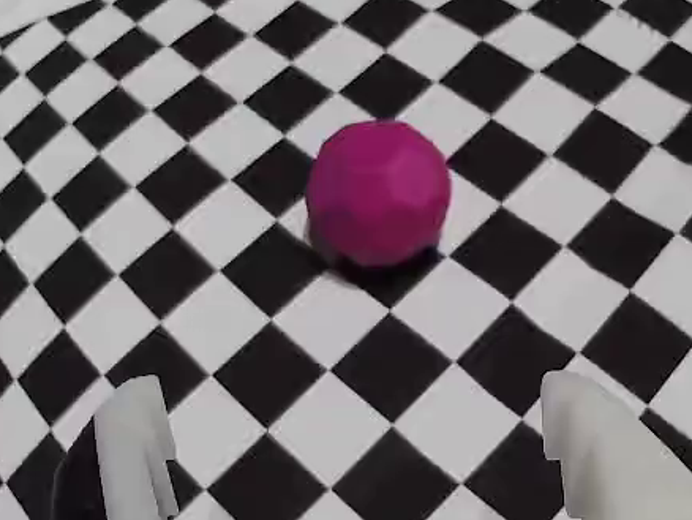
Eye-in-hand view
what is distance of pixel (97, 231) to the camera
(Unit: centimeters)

Around 22.9 centimeters.

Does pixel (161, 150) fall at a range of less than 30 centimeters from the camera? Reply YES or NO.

YES

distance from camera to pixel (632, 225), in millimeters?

Depth: 205 millimeters.

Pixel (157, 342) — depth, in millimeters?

That's 207 millimeters.

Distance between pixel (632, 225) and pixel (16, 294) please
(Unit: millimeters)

Roughly 166 millimeters in a straight line.

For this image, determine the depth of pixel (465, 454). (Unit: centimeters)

It's 18.3 centimeters away.

